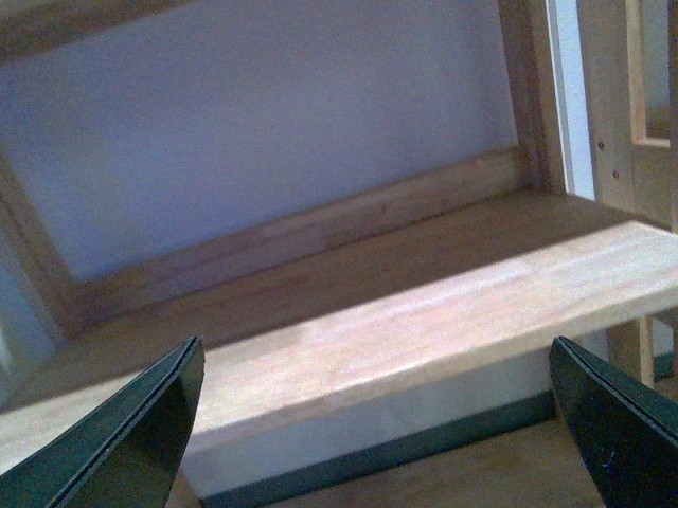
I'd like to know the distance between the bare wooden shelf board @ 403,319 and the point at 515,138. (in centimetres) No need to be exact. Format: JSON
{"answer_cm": 36}
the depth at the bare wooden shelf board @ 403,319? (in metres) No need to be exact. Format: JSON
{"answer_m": 0.35}
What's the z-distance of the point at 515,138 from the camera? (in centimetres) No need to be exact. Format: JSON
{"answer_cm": 58}
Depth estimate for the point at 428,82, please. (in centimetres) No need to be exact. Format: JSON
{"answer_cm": 55}
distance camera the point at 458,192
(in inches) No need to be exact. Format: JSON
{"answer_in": 22}
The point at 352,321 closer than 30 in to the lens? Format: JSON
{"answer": true}
